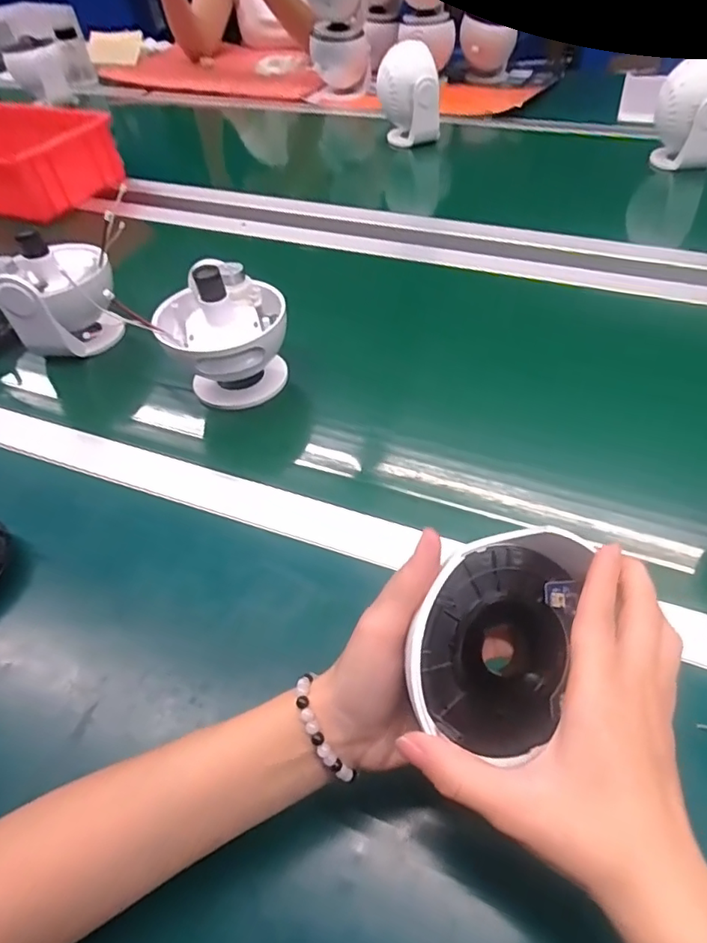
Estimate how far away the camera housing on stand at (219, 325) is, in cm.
51.4
